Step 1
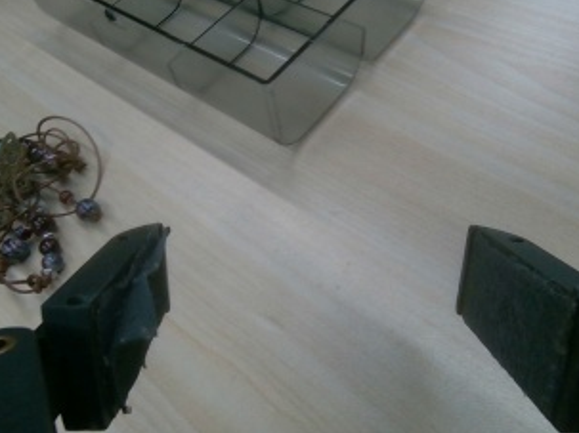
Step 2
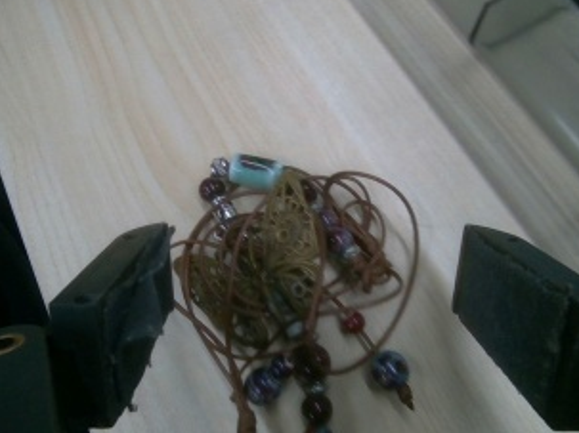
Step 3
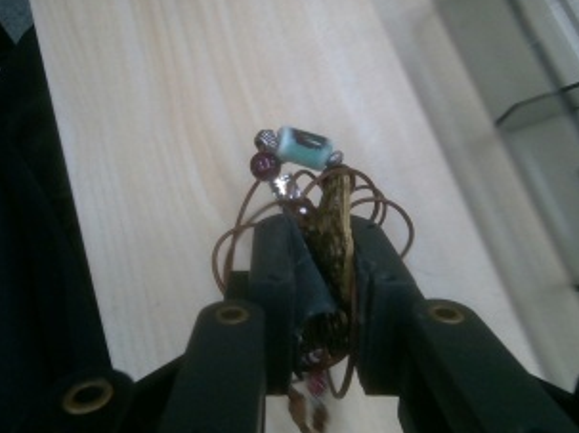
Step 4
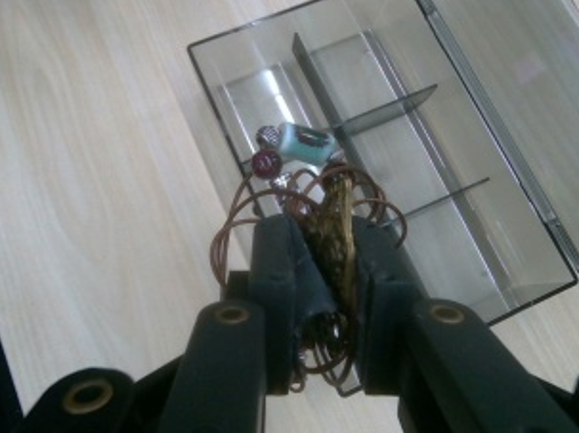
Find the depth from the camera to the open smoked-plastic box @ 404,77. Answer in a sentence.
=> The photo places the open smoked-plastic box @ 404,77 at a depth of 25.7 cm.
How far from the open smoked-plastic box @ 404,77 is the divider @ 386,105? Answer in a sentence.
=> distance from the divider @ 386,105 to the open smoked-plastic box @ 404,77 is roughly 2.5 cm
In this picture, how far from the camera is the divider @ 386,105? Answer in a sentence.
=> The range from the camera to the divider @ 386,105 is 24.9 cm.
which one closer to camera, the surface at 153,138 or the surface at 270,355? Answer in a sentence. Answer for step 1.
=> Between the surface at 153,138 and the surface at 270,355, the one more in the foreground is the surface at 270,355.
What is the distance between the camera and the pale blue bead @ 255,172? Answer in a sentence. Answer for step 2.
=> The photo places the pale blue bead @ 255,172 at a depth of 12.3 cm.
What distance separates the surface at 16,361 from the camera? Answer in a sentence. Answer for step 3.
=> The surface at 16,361 lies at roughly 19.5 cm from the camera.
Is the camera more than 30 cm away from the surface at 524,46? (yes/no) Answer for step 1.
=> No
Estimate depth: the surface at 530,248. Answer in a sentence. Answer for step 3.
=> The surface at 530,248 lies at roughly 14.9 cm from the camera.
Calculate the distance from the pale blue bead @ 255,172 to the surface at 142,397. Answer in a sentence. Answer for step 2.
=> In the real scene, the pale blue bead @ 255,172 and the surface at 142,397 are separated by 7.4 cm, point to point.
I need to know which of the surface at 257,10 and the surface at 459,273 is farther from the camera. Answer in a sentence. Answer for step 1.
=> Ranking the surface at 257,10 and the surface at 459,273 by depth, the farther comes out as the surface at 257,10.
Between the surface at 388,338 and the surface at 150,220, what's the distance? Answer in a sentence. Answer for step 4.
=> The surface at 388,338 and the surface at 150,220 are 18.9 cm apart.
